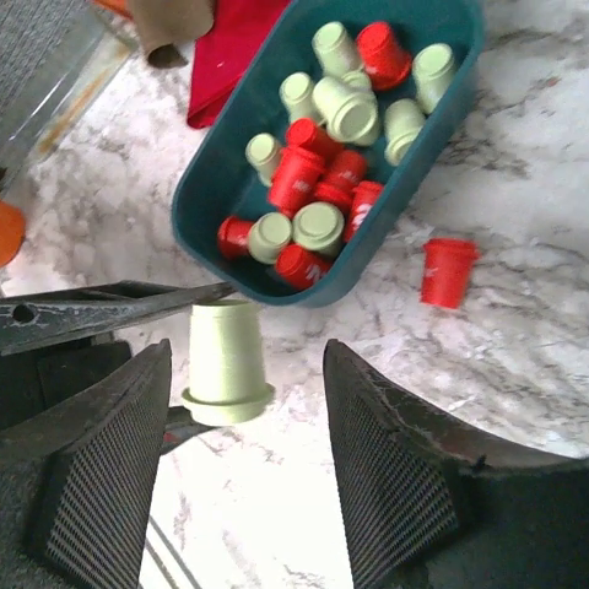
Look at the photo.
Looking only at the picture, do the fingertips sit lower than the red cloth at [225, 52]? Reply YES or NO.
YES
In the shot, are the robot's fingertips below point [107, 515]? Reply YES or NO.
NO
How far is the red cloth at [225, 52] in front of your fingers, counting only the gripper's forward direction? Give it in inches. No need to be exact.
roughly 16 in
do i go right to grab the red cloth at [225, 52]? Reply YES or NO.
NO
